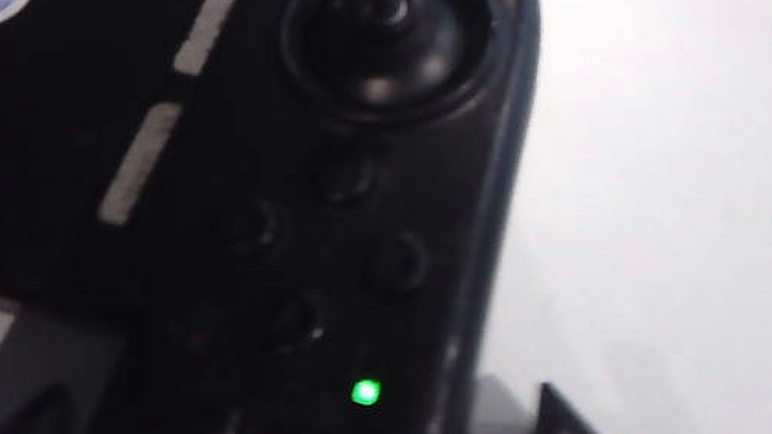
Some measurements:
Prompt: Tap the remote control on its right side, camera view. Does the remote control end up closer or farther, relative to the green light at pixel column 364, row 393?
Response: Farther.

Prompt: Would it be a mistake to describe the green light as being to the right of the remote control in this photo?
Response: No.

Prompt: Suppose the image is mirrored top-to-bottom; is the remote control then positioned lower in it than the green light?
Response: Yes.

